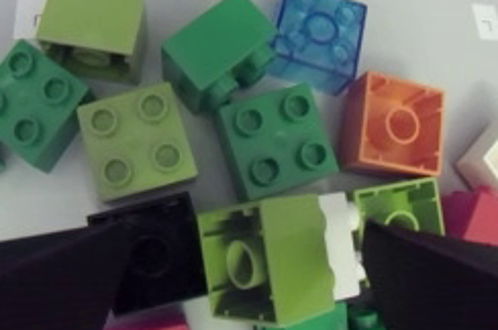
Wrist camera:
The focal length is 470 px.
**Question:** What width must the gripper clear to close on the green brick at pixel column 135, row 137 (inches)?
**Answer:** About 1.2 inches across.

